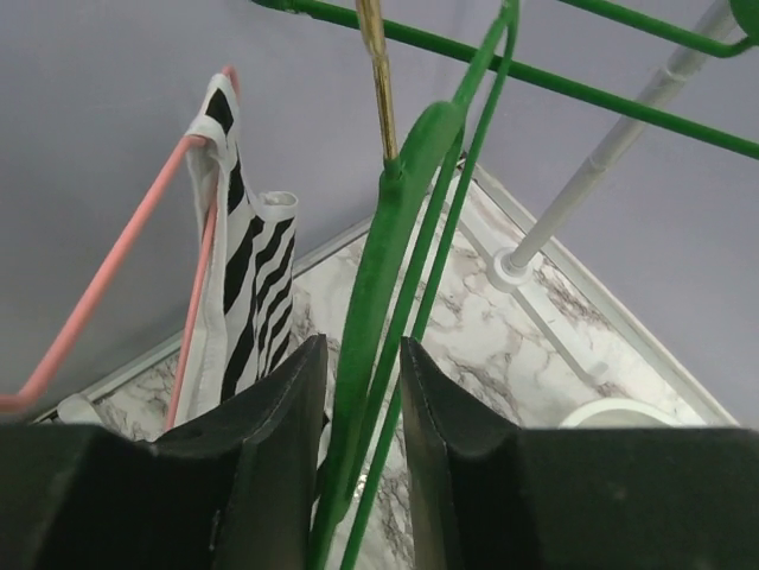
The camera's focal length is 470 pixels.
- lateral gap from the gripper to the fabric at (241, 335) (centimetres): left by 8.4
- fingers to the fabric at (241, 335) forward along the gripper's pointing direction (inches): 3.4
